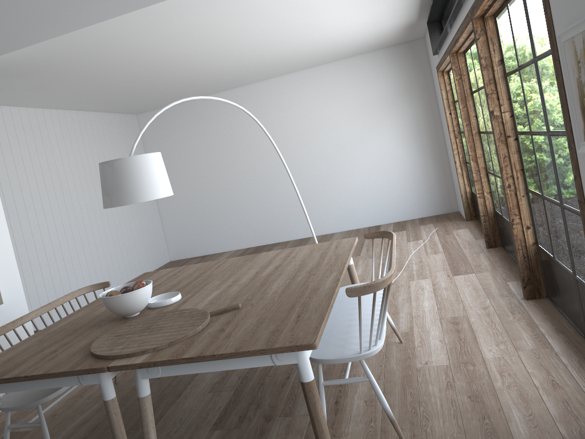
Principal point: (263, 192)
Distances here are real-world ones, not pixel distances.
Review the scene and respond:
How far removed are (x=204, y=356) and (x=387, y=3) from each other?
4603 mm

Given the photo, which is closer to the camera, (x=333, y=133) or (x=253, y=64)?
(x=253, y=64)

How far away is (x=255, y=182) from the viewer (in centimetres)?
901

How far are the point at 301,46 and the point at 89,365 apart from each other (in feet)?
17.5

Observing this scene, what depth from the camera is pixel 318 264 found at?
10.6 feet

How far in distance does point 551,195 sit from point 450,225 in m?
4.18

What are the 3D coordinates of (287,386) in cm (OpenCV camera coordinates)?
(16, 127, 331)

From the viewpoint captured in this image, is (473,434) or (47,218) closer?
(473,434)

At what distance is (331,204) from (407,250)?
2.55m

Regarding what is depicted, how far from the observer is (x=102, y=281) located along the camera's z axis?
7.51 meters

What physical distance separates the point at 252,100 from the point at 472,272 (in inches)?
203

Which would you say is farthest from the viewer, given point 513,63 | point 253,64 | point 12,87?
point 253,64

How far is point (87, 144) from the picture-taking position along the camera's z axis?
7.80 meters

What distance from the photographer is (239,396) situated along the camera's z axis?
3.32m

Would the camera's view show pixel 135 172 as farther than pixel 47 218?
No

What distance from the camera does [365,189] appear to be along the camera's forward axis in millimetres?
8529

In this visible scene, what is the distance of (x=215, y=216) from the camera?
9.29 meters

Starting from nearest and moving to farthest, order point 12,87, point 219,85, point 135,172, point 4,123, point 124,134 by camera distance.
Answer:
point 135,172 → point 12,87 → point 4,123 → point 219,85 → point 124,134

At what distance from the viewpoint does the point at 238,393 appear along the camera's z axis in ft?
11.0

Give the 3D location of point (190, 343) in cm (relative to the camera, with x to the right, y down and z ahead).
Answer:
(-32, 67, 225)

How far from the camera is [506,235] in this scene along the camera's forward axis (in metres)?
5.09

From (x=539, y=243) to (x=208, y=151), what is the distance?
6321 millimetres

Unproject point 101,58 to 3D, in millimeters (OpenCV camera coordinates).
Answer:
(-1638, -1360, 5109)
